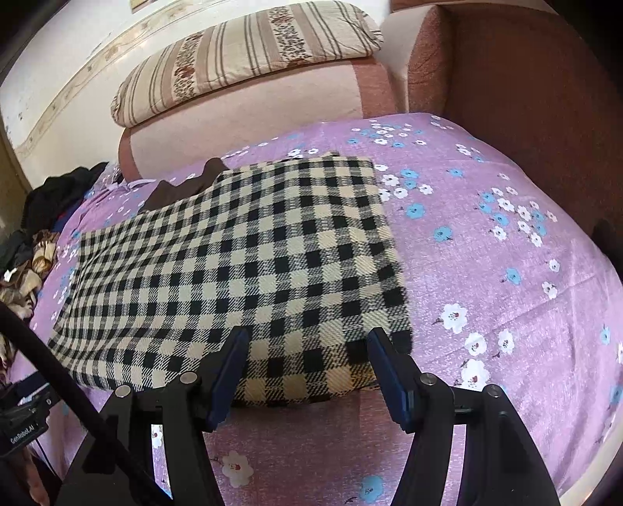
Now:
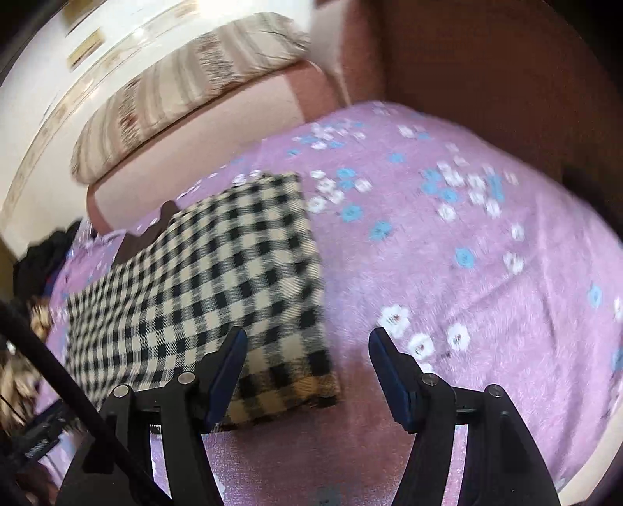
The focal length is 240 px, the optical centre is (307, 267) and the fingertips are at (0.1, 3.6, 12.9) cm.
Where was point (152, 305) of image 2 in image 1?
[191, 256]
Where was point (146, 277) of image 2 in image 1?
[185, 227]
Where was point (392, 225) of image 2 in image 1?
[452, 231]
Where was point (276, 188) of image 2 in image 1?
[350, 168]
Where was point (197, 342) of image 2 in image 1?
[245, 305]
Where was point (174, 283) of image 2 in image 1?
[223, 238]
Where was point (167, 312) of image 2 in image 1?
[210, 267]
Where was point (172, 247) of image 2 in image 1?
[225, 200]
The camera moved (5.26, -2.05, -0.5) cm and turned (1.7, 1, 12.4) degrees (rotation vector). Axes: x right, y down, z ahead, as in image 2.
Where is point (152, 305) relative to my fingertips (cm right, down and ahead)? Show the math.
Same point in image 1: (191, 256)
Lens distortion: too large to triangulate
Estimated depth ≈ 22.2 cm
Right of the camera ≈ -17.2 cm
Down from the camera ≈ 4.2 cm
From the fingertips = (right, down, depth) − fingertips = (-17.2, 4.2, 22.2) − (0.1, 3.6, 12.9) = (-17.3, 0.6, 9.3) cm
Between the fingers? no
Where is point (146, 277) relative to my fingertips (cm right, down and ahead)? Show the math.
Same point in image 1: (185, 227)
Lens distortion: too large to triangulate
Estimated depth ≈ 26.0 cm
Right of the camera ≈ -20.9 cm
Down from the camera ≈ 1.3 cm
From the fingertips = (right, down, depth) − fingertips = (-20.9, 1.3, 26.0) − (0.1, 3.6, 12.9) = (-21.0, -2.3, 13.1) cm
Between the fingers? no
